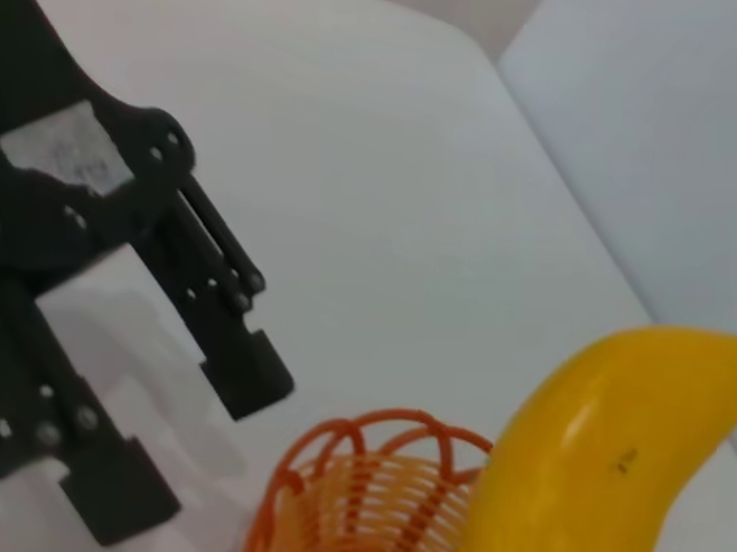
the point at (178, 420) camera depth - 27.9cm
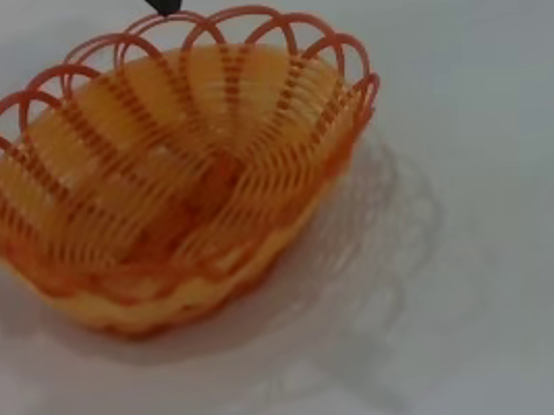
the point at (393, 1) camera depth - 60.1cm
